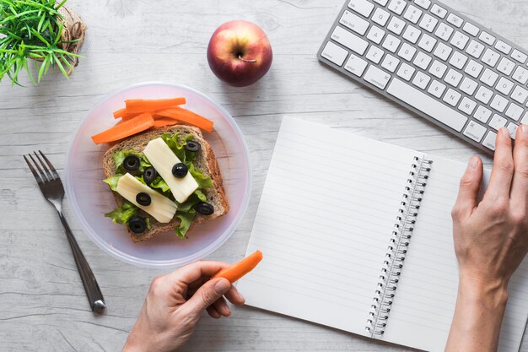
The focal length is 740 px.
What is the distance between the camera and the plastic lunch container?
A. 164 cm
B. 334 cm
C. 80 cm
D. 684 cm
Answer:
C
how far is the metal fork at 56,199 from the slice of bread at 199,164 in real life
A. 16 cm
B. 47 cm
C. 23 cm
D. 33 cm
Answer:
A
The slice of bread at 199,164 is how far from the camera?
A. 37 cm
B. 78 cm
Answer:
B
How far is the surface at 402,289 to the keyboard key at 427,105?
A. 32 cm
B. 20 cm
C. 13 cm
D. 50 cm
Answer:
B
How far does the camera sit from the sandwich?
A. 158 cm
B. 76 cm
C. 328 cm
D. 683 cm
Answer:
B
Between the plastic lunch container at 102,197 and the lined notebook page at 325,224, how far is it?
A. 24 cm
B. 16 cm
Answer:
A
